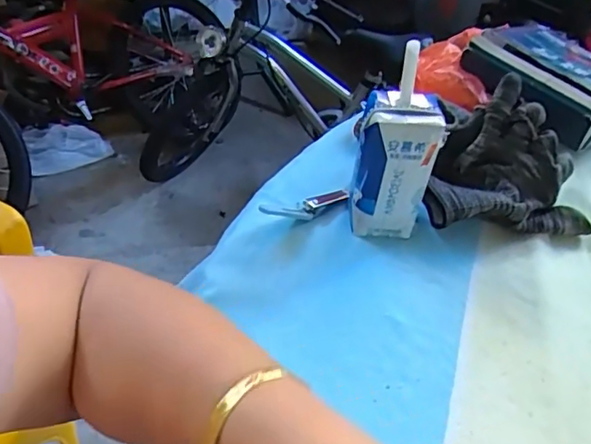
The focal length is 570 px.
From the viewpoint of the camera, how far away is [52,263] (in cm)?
30.1

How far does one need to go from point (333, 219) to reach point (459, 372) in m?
0.147

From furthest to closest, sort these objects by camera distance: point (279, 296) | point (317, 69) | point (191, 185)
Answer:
point (191, 185) > point (317, 69) > point (279, 296)

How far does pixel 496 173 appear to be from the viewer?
17.76 inches

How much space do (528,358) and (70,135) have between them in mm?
1796

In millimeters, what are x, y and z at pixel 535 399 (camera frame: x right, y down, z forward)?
(140, 104, 340)

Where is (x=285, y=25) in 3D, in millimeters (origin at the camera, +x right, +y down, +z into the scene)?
(-49, -983, 2809)

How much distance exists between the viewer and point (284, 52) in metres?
1.490

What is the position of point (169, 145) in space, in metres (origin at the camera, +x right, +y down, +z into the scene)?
(-0.396, -0.239, 1.755)

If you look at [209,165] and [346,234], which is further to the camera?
[209,165]

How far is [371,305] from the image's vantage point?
380mm

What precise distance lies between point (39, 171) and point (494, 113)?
65.00 inches

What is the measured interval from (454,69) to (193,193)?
1.407 m

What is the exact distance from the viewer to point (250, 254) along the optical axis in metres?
0.398

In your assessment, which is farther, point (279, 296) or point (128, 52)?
point (128, 52)

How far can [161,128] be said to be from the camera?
1.666 m

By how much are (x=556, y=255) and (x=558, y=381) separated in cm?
11.8

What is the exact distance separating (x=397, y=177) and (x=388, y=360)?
0.395 feet

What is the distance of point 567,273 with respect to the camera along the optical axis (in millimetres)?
425

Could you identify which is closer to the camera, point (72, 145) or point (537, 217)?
point (537, 217)

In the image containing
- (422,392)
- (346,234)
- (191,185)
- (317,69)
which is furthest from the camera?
(191,185)

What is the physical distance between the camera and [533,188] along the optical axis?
0.453 m

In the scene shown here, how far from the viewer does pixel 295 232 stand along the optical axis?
1.391ft
